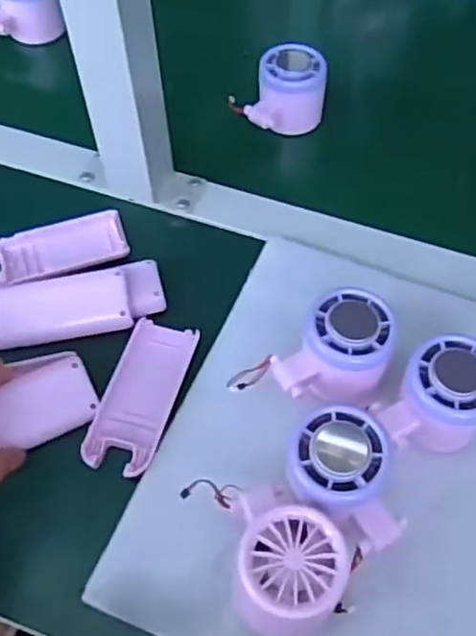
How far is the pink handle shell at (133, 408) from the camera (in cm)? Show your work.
Endpoints: (152, 321), (92, 468)
True size ≈ 10.1 cm
Apparent size = √((152 - 92)² + (468 - 321)²) = 159 px
Focal length ≈ 660 px
Depth = focal length · true size / apparent size = 660 · 10.1 / 159 = 41.9 cm
